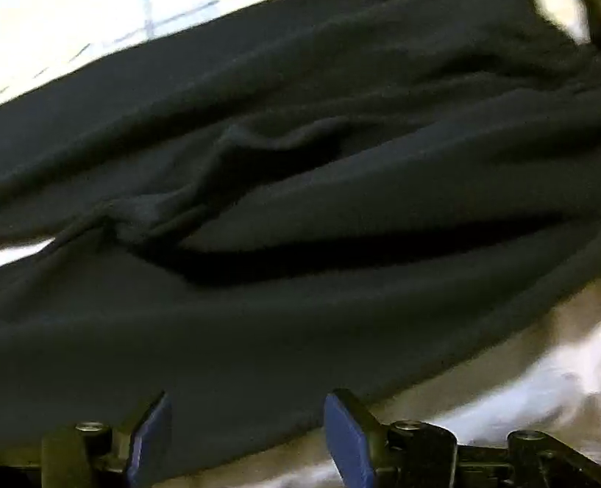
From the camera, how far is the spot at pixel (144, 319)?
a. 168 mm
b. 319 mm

b

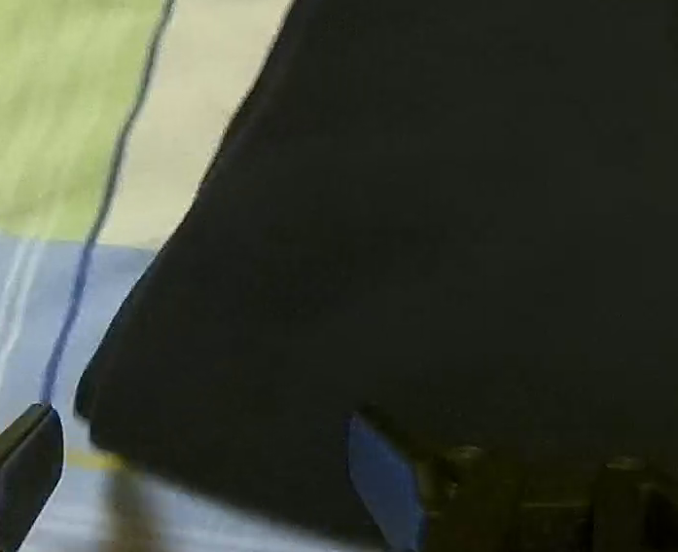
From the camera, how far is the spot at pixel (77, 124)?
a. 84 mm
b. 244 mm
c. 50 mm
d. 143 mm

b

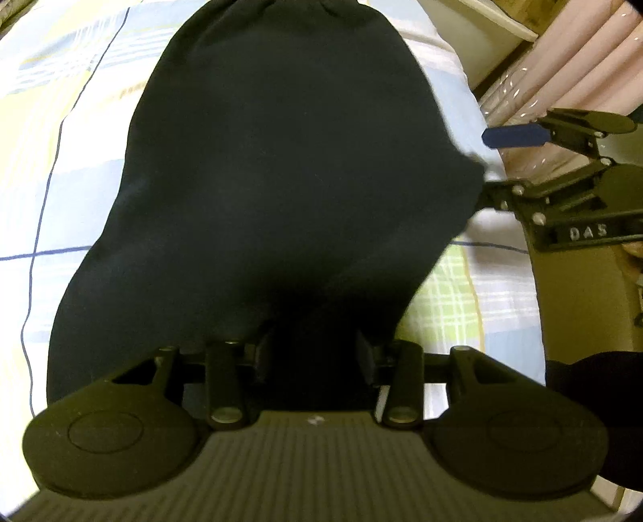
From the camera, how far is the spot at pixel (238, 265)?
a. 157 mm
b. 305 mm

a

